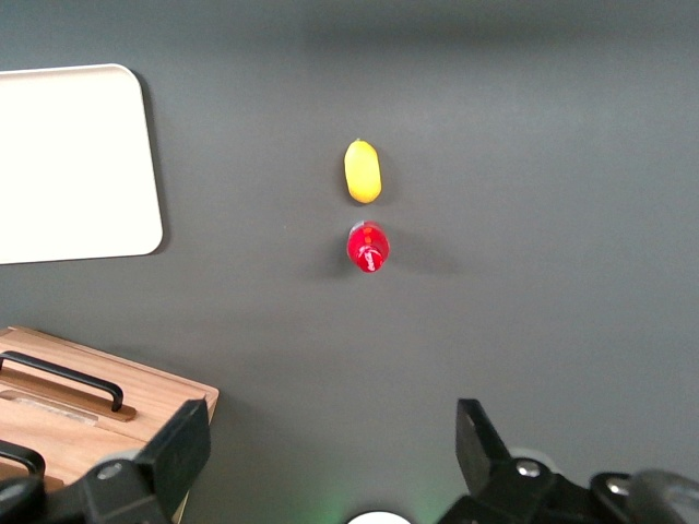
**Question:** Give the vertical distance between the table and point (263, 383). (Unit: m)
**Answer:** 0.000 m.

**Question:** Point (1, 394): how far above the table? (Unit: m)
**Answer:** 0.139 m.

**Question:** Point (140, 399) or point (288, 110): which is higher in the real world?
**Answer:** Point (140, 399).

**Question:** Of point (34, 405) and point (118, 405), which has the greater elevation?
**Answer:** Point (34, 405).

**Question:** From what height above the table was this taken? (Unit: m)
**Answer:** 0.618 m.

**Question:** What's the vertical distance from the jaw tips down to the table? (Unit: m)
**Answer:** 0.475 m.

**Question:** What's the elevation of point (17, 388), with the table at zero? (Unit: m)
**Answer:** 0.130 m.

